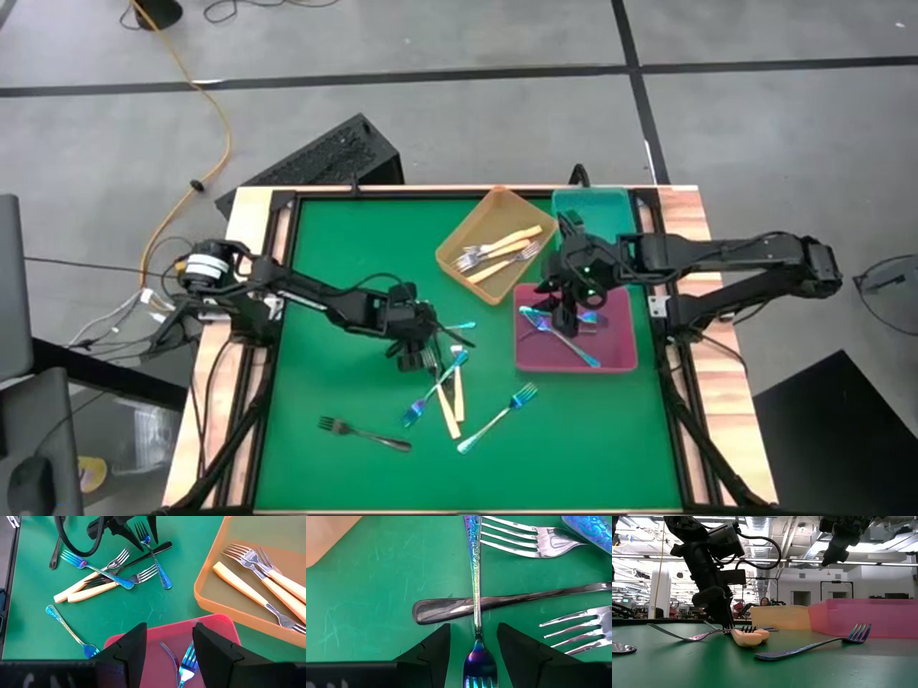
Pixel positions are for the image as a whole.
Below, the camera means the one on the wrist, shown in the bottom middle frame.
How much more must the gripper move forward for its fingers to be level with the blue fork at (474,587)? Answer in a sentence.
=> Along where the gripper points, the separation between its tips and the blue fork at (474,587) is 0.9cm.
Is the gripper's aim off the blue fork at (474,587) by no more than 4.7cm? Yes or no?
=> Yes
